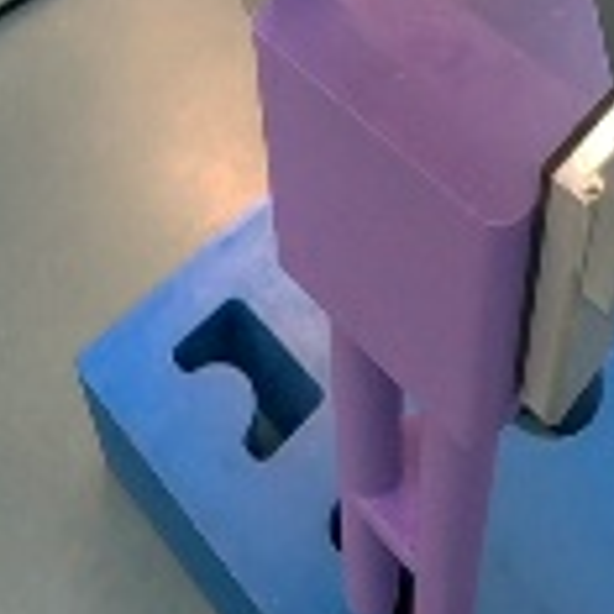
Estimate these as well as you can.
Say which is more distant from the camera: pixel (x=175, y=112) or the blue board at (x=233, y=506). Pixel (x=175, y=112)
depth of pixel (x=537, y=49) 12.6cm
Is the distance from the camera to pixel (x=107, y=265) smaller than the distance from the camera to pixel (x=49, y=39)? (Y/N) Y
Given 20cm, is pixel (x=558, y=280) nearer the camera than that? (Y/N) Y
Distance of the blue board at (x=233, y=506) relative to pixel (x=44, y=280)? 15.7cm
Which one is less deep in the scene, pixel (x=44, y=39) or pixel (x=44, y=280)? Pixel (x=44, y=280)
